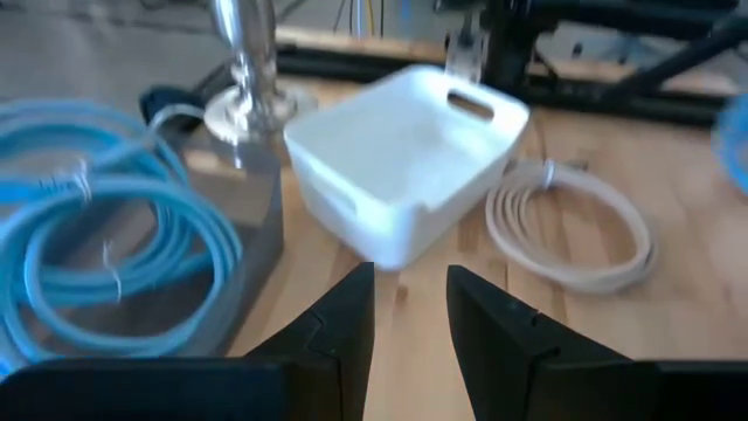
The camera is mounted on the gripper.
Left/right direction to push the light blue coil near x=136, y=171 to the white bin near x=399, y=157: right.
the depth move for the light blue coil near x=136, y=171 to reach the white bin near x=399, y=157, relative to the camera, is farther
